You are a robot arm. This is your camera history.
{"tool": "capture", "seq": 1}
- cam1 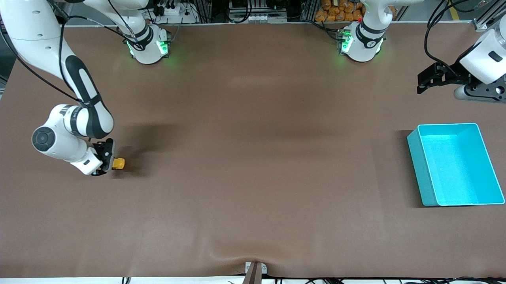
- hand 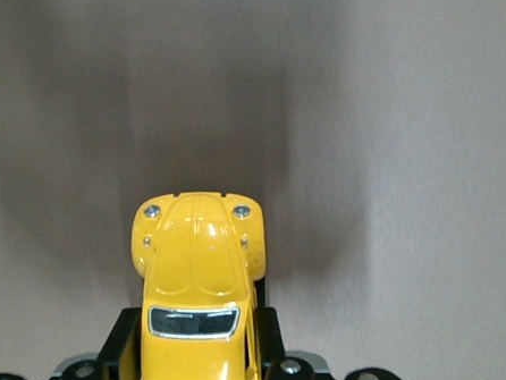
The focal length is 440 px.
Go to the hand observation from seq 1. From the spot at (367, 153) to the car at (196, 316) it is 0.082 m.
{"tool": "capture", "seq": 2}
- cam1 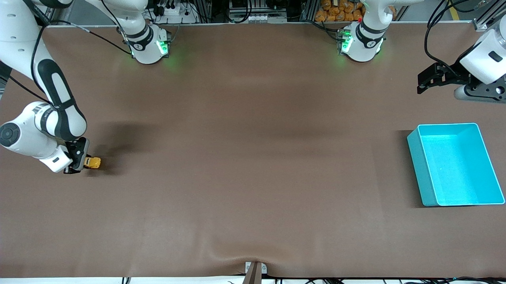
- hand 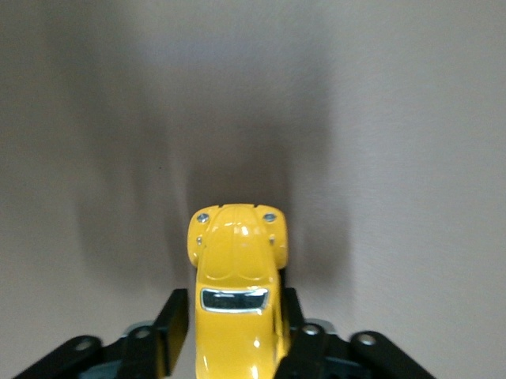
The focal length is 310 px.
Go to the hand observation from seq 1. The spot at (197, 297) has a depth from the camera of 0.139 m.
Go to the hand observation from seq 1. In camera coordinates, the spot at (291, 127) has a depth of 0.159 m.
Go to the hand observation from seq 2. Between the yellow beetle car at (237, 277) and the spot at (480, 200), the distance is 0.120 m.
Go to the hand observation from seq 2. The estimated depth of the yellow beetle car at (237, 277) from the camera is 0.134 m.
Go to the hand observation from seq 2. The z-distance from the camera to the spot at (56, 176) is 0.156 m.
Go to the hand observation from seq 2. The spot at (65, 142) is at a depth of 0.153 m.
